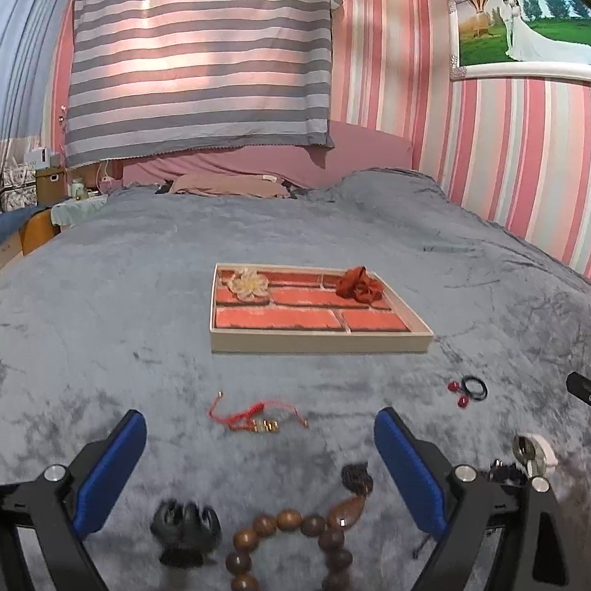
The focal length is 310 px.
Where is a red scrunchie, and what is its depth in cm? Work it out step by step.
Location: (358, 287)
Edges: (355, 302), (366, 269)
Span in pixels = sqrt((366 - 355)**2 + (302 - 269)**2) = 35 px
Actual span ~ 6.5 cm
Depth = focal length * actual span / span in pixels = 310 * 6.5 / 35 = 57.6 cm
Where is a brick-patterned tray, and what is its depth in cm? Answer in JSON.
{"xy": [320, 342], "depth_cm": 39.5}
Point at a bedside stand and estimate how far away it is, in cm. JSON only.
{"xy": [26, 217], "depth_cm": 138.4}
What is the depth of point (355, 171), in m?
1.708
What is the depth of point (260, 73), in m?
1.422
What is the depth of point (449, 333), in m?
0.489
